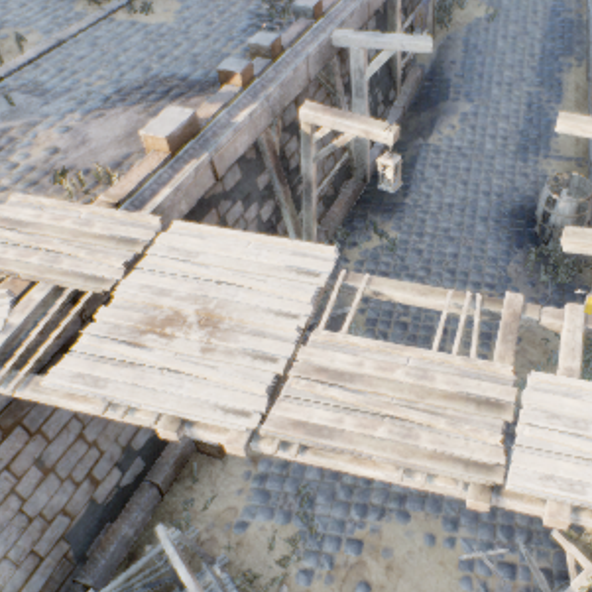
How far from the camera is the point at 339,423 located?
17.6ft

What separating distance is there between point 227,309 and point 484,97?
37.5 feet

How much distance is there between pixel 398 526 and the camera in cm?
825

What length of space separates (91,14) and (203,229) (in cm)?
746

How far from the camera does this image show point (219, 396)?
5753 mm

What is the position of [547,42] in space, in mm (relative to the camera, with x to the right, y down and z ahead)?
(6749, -6745, 16160)

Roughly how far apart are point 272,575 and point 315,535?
0.73 m

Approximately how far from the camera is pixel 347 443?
5.19 metres

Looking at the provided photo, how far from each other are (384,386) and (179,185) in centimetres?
432

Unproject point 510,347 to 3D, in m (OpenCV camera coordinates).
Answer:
(2.08, 0.49, 5.79)

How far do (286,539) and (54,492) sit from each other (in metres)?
2.79

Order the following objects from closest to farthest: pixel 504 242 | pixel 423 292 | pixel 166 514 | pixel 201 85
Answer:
pixel 423 292 → pixel 166 514 → pixel 201 85 → pixel 504 242

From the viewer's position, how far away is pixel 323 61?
11510mm

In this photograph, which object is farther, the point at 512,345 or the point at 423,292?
the point at 423,292

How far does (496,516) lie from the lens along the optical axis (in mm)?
8134

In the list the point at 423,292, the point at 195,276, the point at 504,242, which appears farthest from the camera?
the point at 504,242

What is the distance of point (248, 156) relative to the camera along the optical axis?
33.5 ft

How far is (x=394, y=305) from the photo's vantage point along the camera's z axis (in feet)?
36.7

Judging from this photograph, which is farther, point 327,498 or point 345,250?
point 345,250

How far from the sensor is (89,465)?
8040mm

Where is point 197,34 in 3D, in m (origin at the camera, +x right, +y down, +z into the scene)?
(-1.64, -4.67, 12.01)

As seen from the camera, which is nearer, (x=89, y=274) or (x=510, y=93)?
(x=89, y=274)

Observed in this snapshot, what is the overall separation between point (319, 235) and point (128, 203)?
15.3ft
